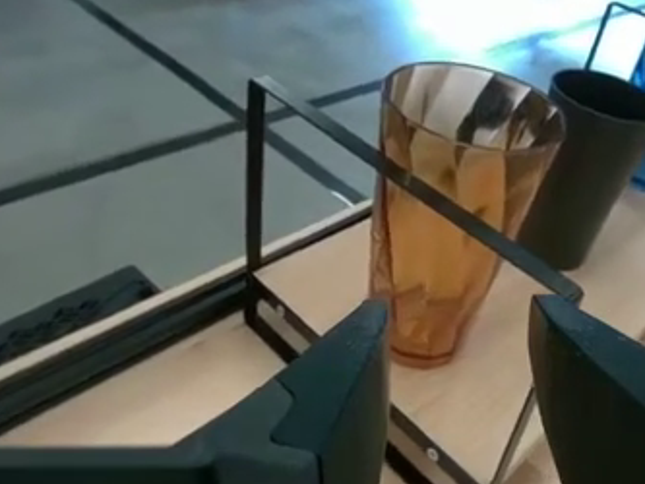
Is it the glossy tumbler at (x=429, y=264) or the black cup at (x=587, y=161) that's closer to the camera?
Going with the glossy tumbler.
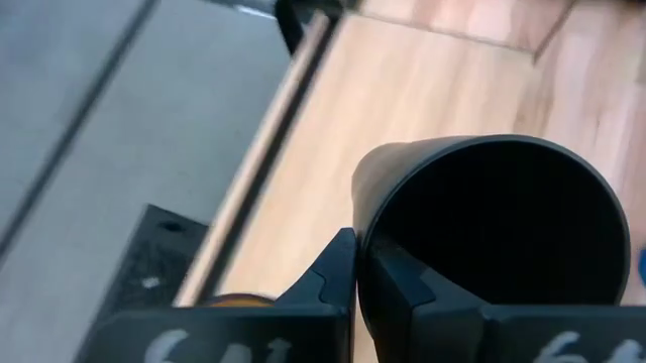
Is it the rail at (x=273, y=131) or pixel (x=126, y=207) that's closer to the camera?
Going with the rail at (x=273, y=131).
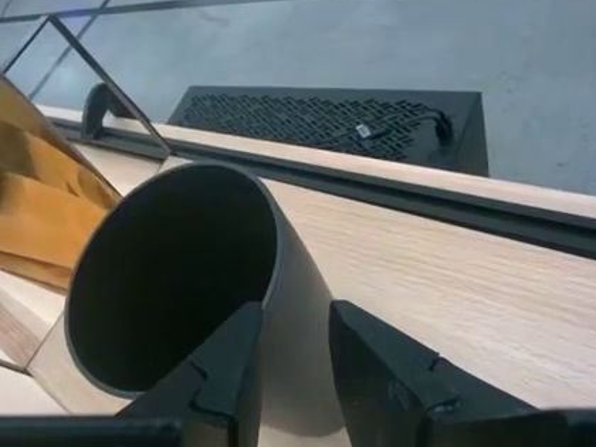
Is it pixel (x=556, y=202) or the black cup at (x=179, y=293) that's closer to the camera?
Going with the black cup at (x=179, y=293).
